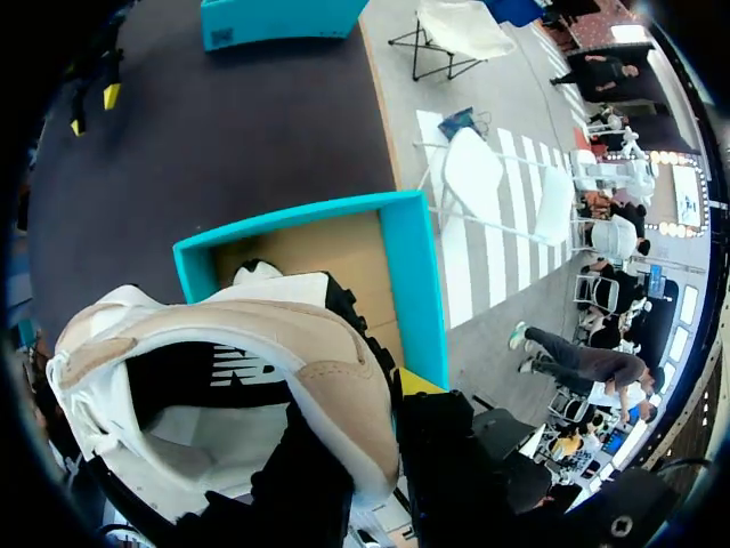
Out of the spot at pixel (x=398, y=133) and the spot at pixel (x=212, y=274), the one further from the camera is the spot at pixel (x=398, y=133).
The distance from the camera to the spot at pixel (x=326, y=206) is 0.24m.
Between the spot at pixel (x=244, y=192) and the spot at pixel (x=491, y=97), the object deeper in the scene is the spot at pixel (x=491, y=97).
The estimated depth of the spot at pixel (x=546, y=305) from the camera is 2.32m.
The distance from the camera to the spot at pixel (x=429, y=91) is 1.26m.
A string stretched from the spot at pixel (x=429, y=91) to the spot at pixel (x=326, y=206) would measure 1.64m.
